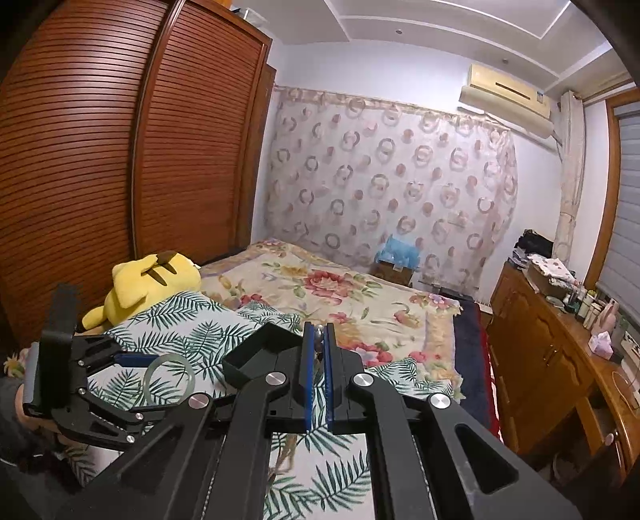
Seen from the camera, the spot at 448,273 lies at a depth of 196.7 centimeters.
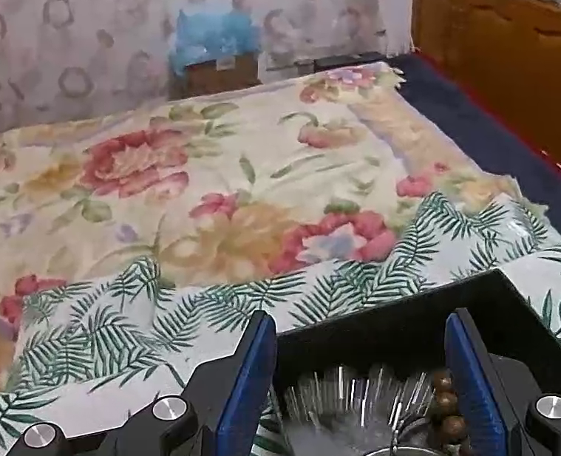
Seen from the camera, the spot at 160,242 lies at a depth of 77.7 centimeters.
